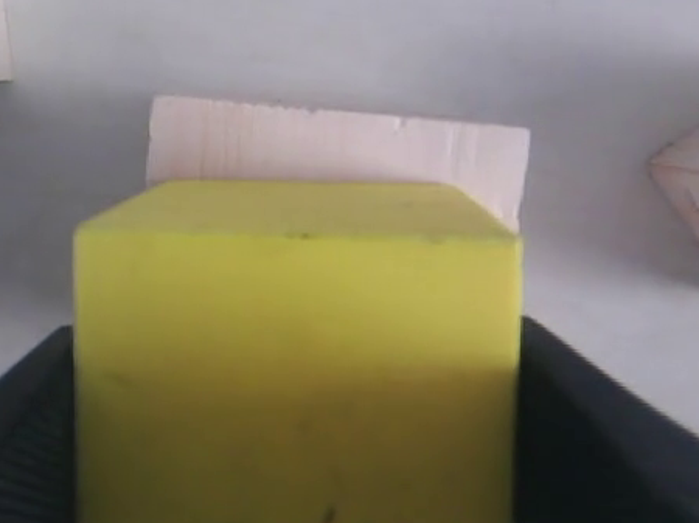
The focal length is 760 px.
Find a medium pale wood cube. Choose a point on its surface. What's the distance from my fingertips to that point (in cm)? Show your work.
Where the fingertips would meet: at (295, 381), depth ≈ 12.0 cm
Medium pale wood cube: at (204, 140), depth ≈ 16.3 cm
Forward = object depth − fingertip depth = 16.3 − 12.0 = 4.3 cm
Right of the fingertips ≈ -1.9 cm
Down from the fingertips ≈ -3.9 cm
Straight-line distance = √(forward² + right² + down²) = √(4.3² + (-1.9)² + (-3.9)²) = 6.1 cm
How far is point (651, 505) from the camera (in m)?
0.08
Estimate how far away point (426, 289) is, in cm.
9.9
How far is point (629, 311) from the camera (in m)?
0.24
